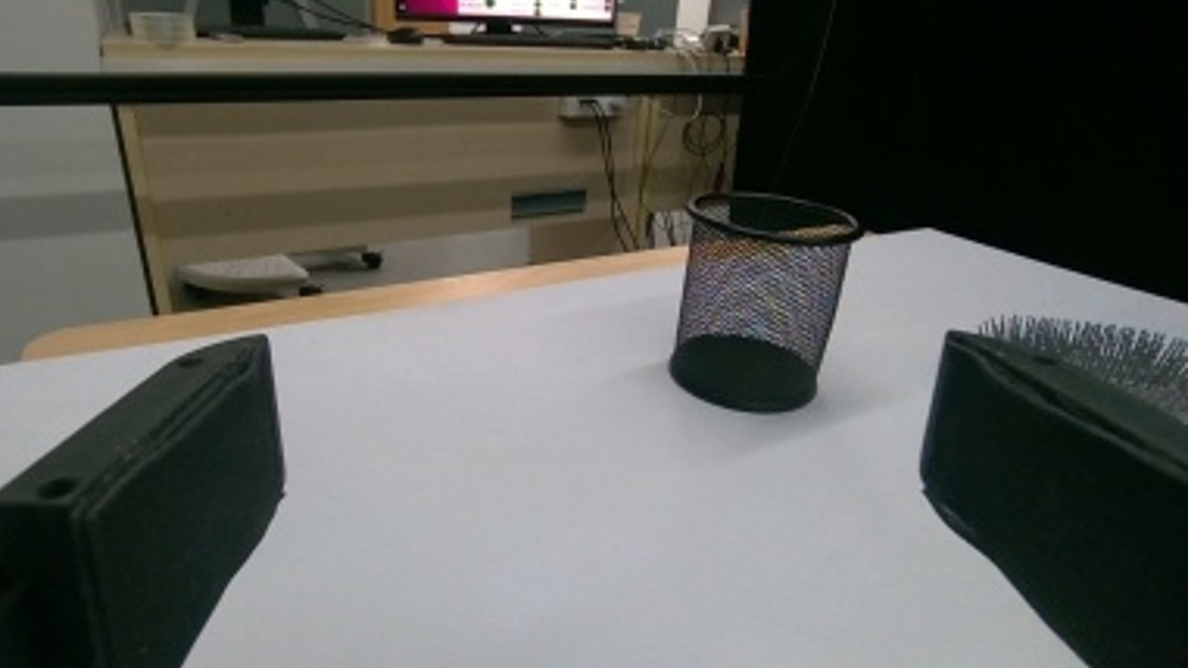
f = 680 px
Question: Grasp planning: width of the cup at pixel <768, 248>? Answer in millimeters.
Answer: Just about 75 millimetres.

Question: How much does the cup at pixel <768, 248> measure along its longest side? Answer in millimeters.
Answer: I'd put the cup at pixel <768, 248> at 125 millimetres.

